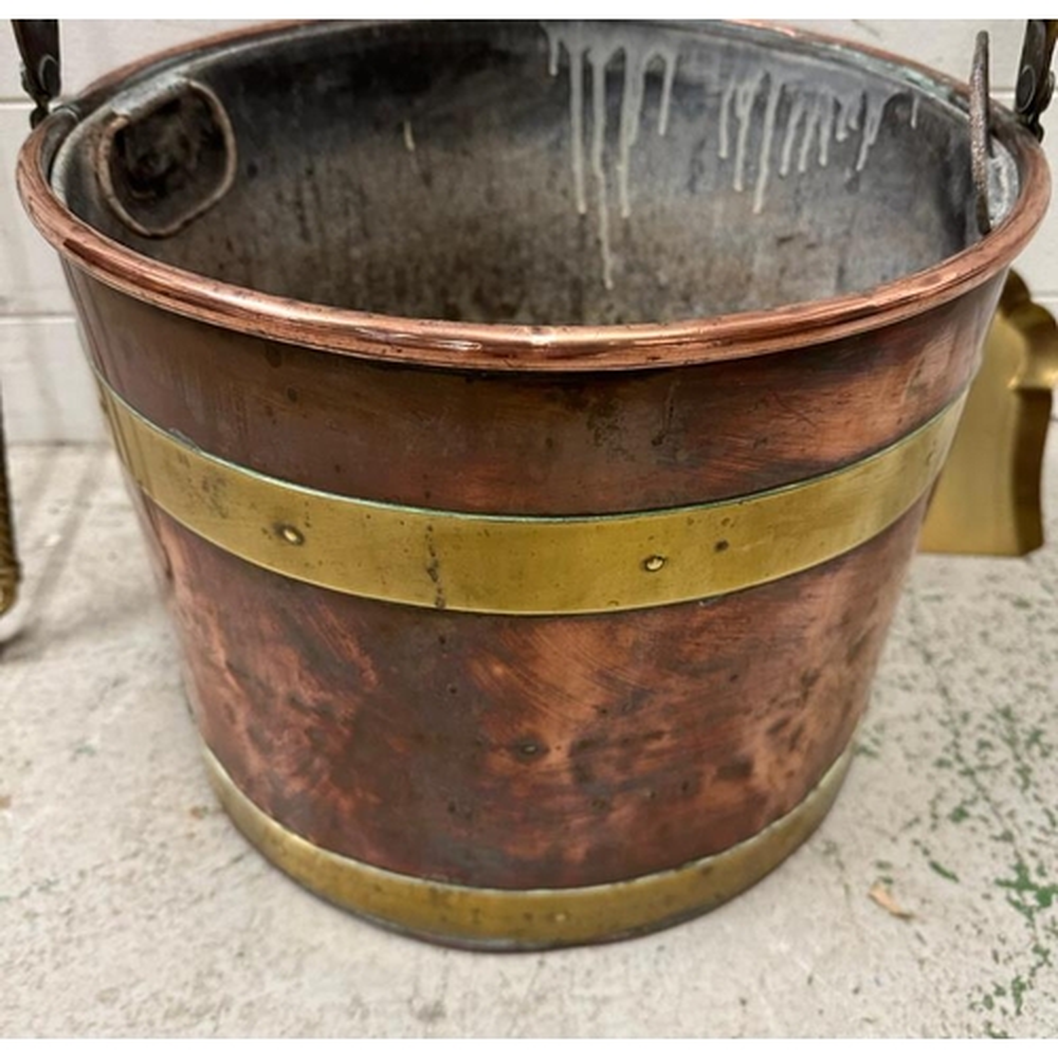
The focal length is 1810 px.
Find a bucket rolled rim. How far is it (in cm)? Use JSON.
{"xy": [525, 335], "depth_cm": 56.0}
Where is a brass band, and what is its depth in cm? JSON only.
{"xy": [525, 542], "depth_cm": 61.4}
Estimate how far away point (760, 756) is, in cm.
72.7
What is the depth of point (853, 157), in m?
0.82
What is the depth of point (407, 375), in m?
0.58
